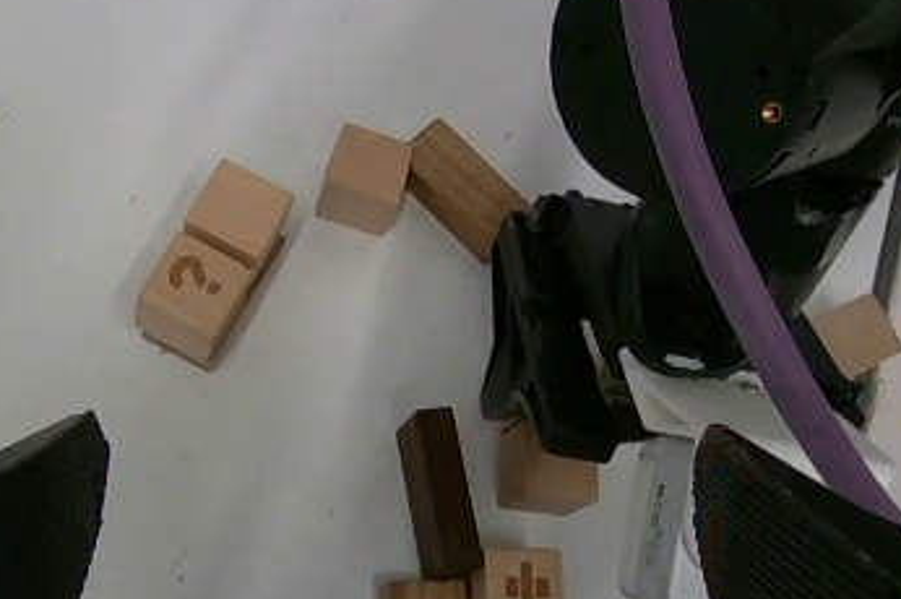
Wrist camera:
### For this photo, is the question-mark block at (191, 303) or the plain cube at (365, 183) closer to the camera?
question-mark block

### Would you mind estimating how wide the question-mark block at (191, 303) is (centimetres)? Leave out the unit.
3.2

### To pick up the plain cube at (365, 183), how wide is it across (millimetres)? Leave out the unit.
31

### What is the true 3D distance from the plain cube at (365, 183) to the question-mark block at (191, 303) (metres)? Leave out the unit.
0.091

